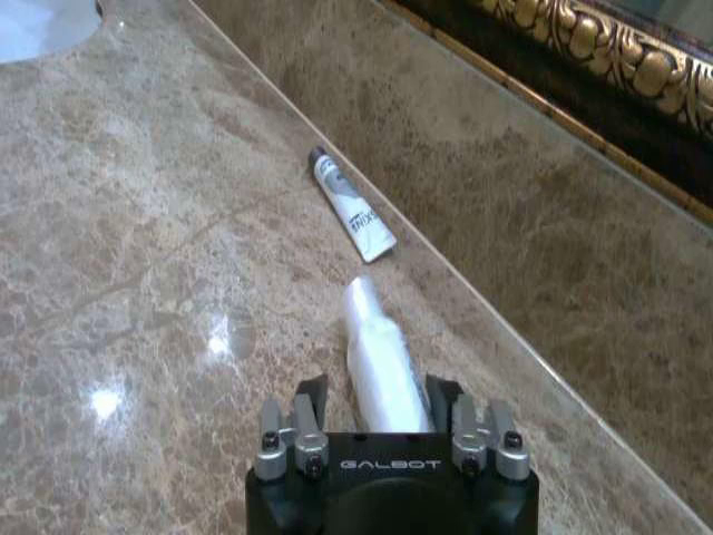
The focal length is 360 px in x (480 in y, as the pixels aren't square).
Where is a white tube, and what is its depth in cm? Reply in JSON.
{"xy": [372, 239], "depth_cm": 32.0}
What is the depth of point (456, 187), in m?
0.313
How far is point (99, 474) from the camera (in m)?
0.182
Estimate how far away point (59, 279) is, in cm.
23.9
